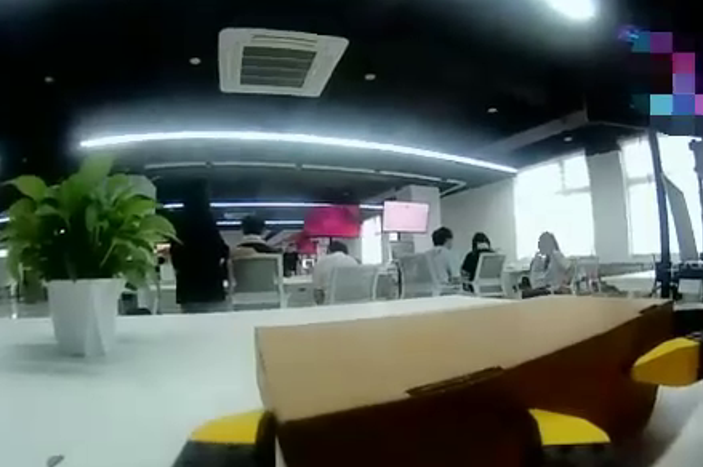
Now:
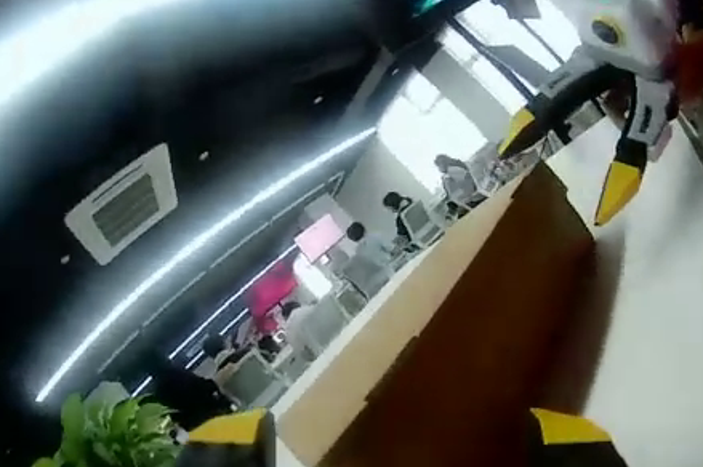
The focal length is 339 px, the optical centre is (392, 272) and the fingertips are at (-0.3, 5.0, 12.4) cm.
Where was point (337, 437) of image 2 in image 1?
[319, 412]
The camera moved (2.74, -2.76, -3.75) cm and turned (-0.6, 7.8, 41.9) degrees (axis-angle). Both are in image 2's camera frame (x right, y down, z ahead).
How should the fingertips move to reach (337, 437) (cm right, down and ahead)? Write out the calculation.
Match in image 1: (319, 412)
Lens distortion: too large to triangulate
Estimated depth: about 13.3 cm
Right of the camera: about -2.4 cm
Down from the camera: about 7.2 cm
From the fingertips = (right, down, depth) - fingertips = (-2.4, 7.2, 13.3) - (-0.3, 5.0, 12.4) = (-2.1, 2.2, 0.9) cm
Would closing now pinch that exact spot? no
